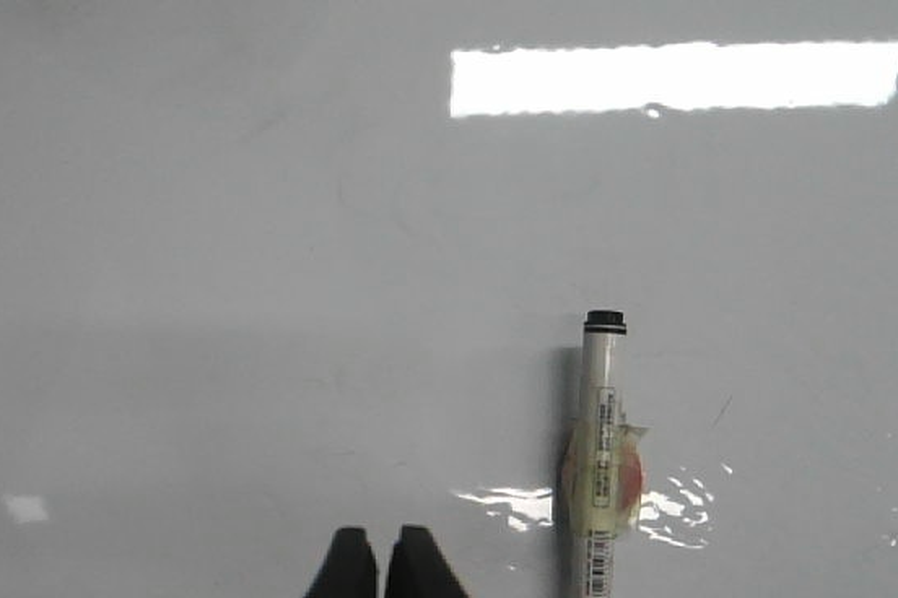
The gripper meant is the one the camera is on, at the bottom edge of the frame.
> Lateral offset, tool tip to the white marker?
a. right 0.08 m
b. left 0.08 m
a
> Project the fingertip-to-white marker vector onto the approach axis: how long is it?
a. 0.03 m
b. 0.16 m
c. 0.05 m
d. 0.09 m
b
